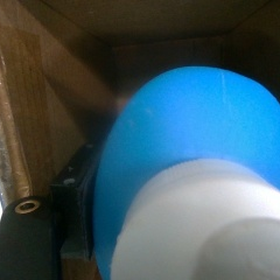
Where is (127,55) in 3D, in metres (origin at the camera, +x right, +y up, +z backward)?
(-0.010, 0.072, -0.218)

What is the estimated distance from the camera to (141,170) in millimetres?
70

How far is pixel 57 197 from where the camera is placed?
72mm

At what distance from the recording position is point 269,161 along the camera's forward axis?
2.79 inches

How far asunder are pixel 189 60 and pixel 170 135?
0.538 feet

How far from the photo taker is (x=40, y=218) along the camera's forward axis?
0.065m

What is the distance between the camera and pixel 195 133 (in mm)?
68

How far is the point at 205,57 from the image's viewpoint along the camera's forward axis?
21.3 cm

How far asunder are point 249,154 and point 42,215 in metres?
0.058

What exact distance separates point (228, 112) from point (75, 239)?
0.188 feet

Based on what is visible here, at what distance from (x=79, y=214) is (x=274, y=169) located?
0.058m

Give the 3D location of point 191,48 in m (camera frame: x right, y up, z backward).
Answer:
(0.044, 0.078, -0.212)

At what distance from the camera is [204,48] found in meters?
0.212

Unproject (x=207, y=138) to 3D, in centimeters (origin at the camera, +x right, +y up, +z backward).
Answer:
(1.8, 0.0, -6.8)

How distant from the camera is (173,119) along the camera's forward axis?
7.0 cm

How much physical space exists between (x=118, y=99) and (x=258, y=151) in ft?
0.549

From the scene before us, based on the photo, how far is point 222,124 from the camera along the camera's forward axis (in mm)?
69

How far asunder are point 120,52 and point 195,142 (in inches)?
6.69
